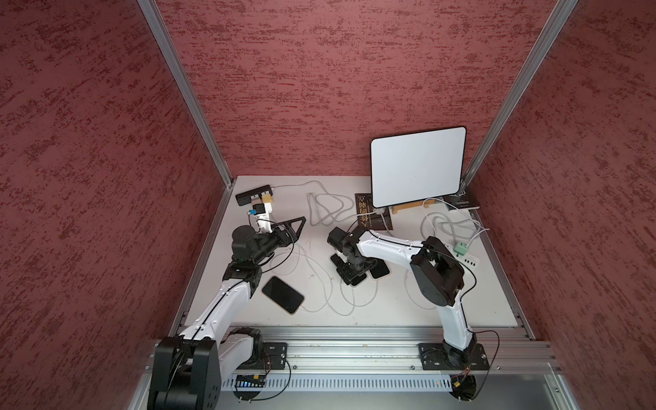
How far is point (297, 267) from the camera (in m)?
0.94
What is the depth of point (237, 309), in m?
0.55
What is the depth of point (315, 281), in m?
0.91
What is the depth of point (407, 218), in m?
1.09
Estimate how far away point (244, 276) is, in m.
0.60
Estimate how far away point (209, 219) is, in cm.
110.3
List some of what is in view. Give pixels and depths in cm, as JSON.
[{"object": "thick grey power cord", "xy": [311, 217], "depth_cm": 109.4}, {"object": "black book gold letters", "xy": [379, 220], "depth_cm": 106.9}]
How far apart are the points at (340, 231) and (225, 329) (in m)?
0.41
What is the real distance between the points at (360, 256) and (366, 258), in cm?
17.6
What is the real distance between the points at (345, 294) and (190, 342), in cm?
54.5
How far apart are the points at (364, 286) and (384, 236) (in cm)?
33.6
